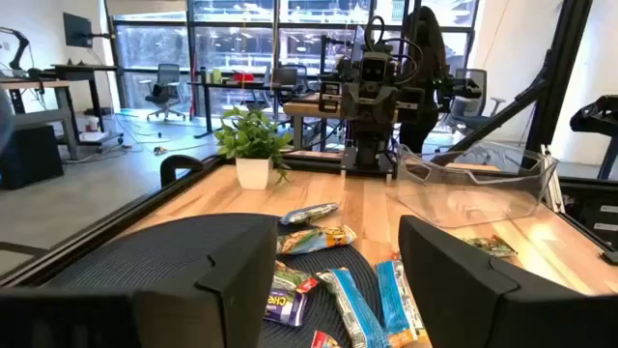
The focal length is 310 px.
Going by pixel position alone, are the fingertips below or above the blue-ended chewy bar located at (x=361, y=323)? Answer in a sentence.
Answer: In the picture, the fingertips are above the blue-ended chewy bar located at (x=361, y=323).
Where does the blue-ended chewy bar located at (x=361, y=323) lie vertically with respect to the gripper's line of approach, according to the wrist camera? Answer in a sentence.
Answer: Viewed through the wrist-mounted camera, the blue-ended chewy bar located at (x=361, y=323) is displaced vertically from the gripper's boresight by 18 centimetres down.
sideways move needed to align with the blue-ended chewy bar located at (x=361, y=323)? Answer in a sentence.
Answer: Taken left-right from the claw, the blue-ended chewy bar located at (x=361, y=323) is located 4 centimetres to the right.
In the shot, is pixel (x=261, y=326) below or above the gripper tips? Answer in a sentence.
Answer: In the shot, pixel (x=261, y=326) is below the gripper tips.
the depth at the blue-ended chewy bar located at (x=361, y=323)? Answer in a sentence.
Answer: The blue-ended chewy bar located at (x=361, y=323) sits 30 centimetres from the camera.
